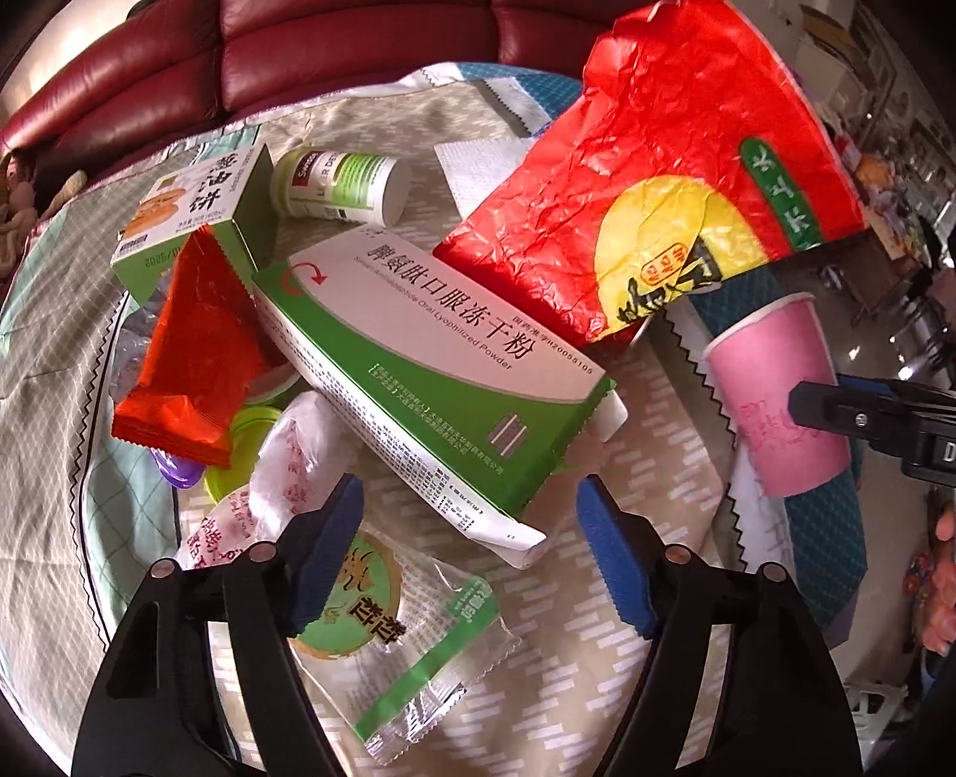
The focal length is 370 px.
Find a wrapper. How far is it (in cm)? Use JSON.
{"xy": [411, 645], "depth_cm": 9.4}
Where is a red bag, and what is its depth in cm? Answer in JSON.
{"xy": [652, 186], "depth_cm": 9.3}
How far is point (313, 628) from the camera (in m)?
0.09
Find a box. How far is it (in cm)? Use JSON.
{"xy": [431, 372], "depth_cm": 12.4}
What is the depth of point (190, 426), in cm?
11.4
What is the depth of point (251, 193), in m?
0.17
